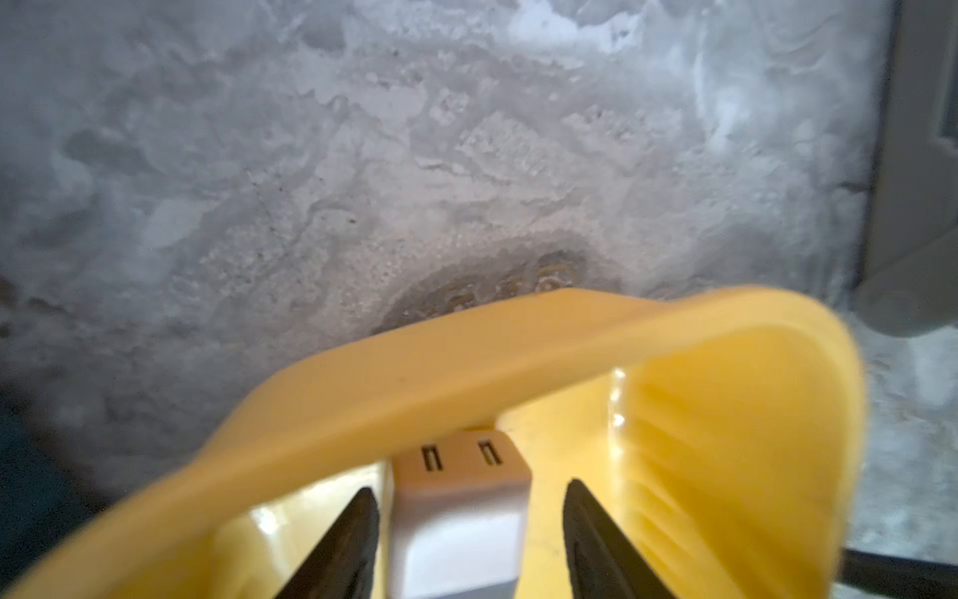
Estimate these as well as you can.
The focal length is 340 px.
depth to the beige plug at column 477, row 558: 3 in
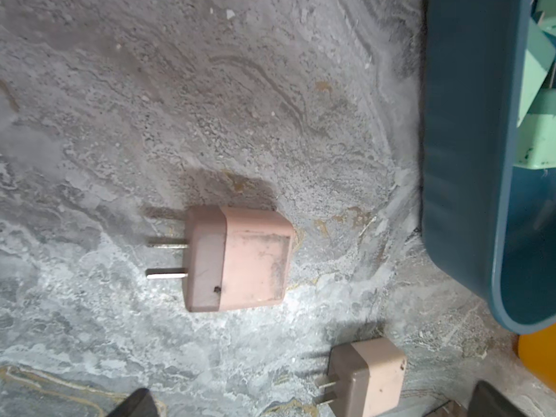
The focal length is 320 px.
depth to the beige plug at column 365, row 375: 7 in
